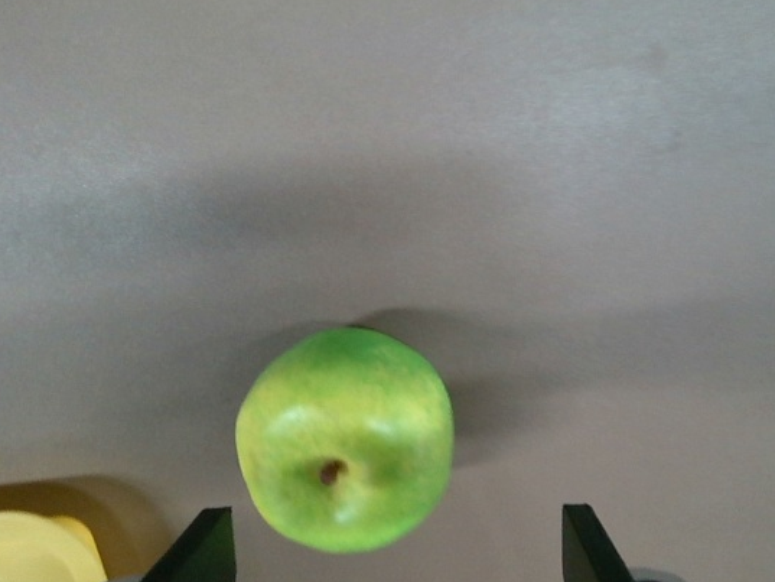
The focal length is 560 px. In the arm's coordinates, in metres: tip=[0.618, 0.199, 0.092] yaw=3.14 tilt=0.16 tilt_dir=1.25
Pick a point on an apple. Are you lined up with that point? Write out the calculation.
Apple: at (347, 422)
Where the gripper would land: (406, 466)
Error right in the image: about -0.020 m
Error up in the image: about 0.017 m
Image right, in the arm's axes = (cos(yaw), sin(yaw)) = (cos(3.14), sin(3.14)) = (-1.000, 0.002)
Image up, in the arm's axes = (-sin(yaw), cos(yaw)) = (-0.002, -1.000)
Move = error right * image right + error up * image up = -0.020 * (-1.000, 0.002) + 0.017 * (-0.002, -1.000) = (0.020, -0.017) m
New position = tip + move = (0.618, 0.199) + (0.020, -0.017) = (0.638, 0.182) m
Distance to move = sqrt(0.020^2 + (-0.017)^2) = 0.026 m
Lined up (within 0.02 m)? 0.026 >= 0.02, so no
